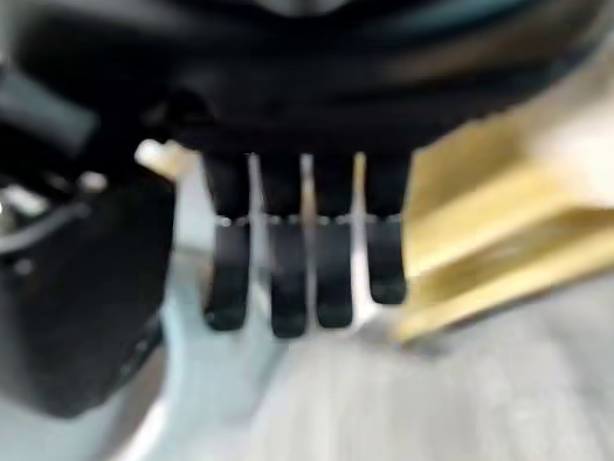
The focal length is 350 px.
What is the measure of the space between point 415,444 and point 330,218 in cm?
72.5

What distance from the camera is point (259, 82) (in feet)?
0.18

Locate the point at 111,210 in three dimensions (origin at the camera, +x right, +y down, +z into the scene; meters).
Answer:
(-0.041, -0.004, 0.076)

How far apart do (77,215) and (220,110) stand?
36mm

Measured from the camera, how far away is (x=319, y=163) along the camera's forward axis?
0.10m

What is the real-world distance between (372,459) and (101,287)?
0.81m

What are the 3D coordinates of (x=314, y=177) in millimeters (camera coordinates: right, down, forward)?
(2, -15, 100)

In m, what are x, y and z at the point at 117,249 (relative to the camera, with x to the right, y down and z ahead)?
(-0.043, 0.004, 0.082)

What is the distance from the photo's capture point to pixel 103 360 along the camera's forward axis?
3.81 inches

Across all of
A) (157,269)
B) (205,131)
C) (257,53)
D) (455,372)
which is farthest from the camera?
(455,372)

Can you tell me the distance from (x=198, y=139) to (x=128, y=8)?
0.03 meters

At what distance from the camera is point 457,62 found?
5.2 cm

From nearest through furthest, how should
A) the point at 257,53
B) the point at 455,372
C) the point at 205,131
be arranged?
the point at 257,53, the point at 205,131, the point at 455,372

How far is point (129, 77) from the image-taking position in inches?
2.21

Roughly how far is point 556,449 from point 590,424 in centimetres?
6.3

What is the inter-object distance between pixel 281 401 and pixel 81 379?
102.1cm

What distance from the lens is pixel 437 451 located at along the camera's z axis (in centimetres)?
63.5

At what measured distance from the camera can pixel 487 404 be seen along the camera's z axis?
597 mm

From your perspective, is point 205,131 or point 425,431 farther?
point 425,431

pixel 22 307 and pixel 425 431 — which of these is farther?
pixel 425 431

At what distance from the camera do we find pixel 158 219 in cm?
8.7

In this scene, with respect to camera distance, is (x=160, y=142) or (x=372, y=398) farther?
(x=372, y=398)

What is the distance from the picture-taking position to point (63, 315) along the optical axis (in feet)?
0.27
